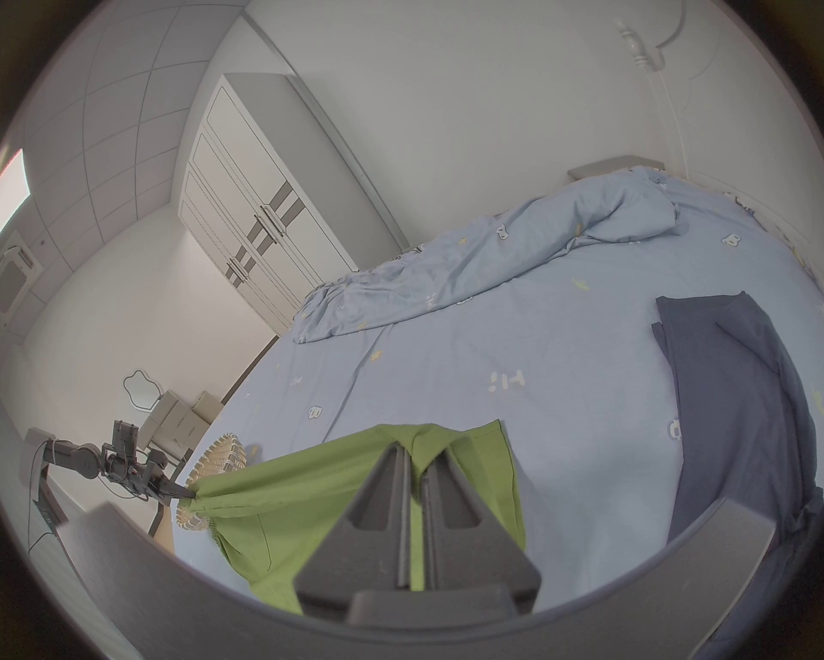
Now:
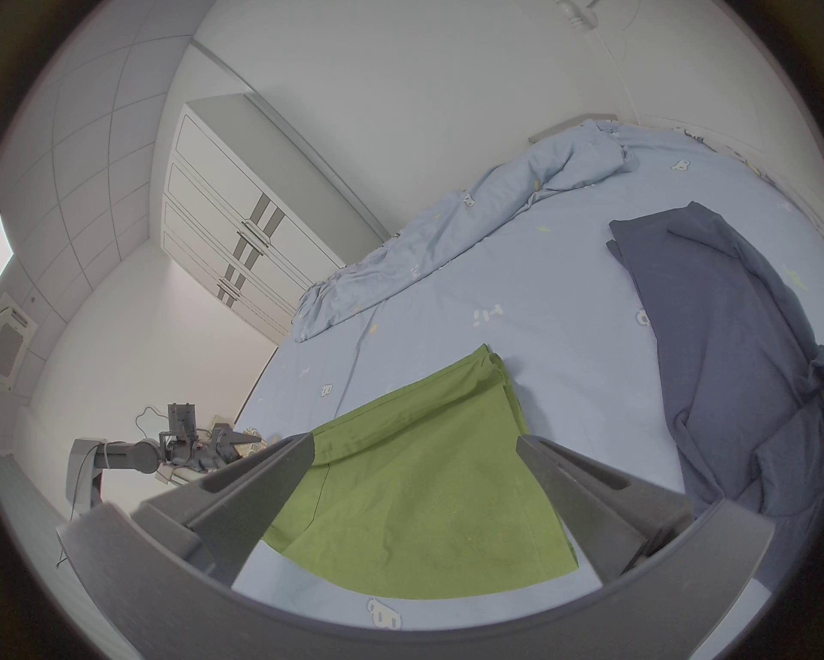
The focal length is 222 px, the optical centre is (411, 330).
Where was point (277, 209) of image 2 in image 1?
[298, 200]
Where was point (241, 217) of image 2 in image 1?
[261, 201]
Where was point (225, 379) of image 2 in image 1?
[220, 357]
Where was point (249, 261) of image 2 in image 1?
[262, 246]
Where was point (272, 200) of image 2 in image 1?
[294, 190]
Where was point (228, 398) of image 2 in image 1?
[220, 377]
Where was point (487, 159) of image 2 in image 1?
[522, 185]
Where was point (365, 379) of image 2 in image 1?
[357, 415]
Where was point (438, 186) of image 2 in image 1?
[467, 204]
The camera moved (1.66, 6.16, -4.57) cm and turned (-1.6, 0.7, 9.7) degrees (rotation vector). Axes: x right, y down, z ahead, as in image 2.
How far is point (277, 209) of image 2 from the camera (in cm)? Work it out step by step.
In image 1: (298, 200)
Lens distortion: too large to triangulate
Estimated depth ≈ 104.4 cm
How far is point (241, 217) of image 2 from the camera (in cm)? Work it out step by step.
In image 1: (261, 201)
Lens distortion: too large to triangulate
Estimated depth ≈ 109.9 cm
